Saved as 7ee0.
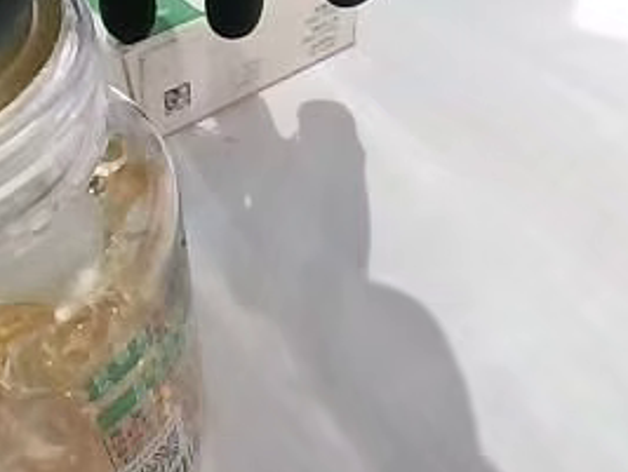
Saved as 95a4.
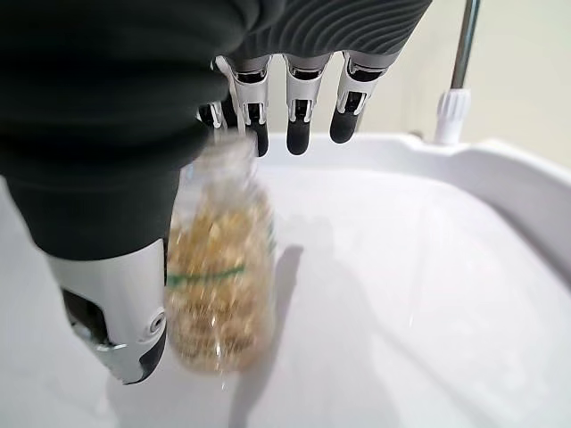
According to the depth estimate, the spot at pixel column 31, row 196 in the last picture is 1.8 inches from the camera.
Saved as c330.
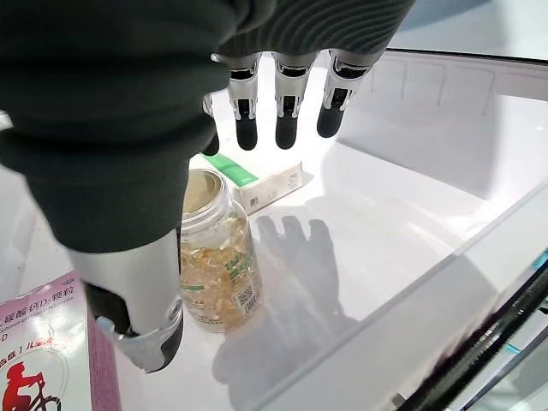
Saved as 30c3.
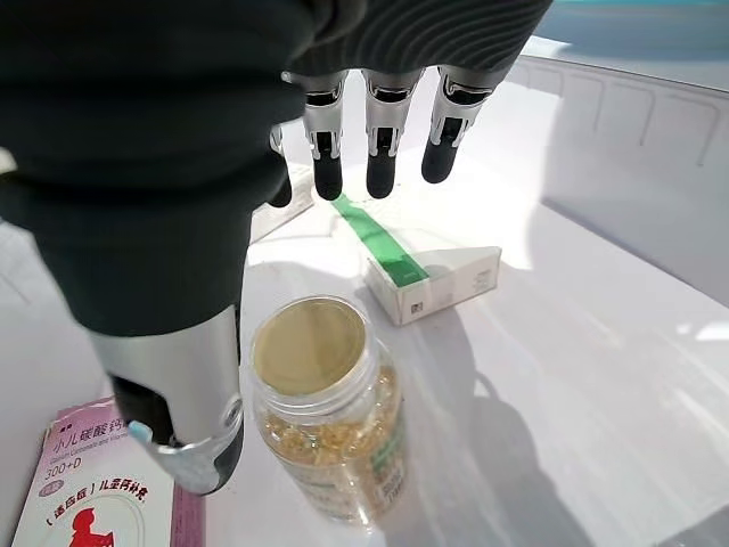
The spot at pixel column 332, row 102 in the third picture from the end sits 22.1 inches from the camera.
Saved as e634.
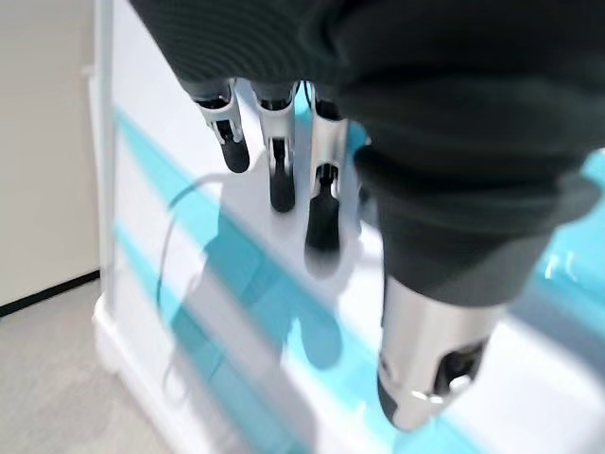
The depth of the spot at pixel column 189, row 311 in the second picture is 4.6 inches.
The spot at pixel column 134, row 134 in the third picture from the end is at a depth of 1.9 inches.
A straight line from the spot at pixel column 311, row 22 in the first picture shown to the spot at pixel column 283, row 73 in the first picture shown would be 0.6 inches long.
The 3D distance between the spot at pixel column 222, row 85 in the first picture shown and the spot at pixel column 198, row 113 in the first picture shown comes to 0.4 inches.
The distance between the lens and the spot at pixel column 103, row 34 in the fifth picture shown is 6.7 inches.
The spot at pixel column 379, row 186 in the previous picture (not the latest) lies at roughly 6.4 inches from the camera.
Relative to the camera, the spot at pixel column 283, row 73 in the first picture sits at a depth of 8.1 inches.
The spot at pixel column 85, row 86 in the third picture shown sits 1.7 inches from the camera.
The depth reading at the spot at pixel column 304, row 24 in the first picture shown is 7.9 inches.
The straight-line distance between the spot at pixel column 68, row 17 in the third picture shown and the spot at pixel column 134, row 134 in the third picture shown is 0.7 inches.
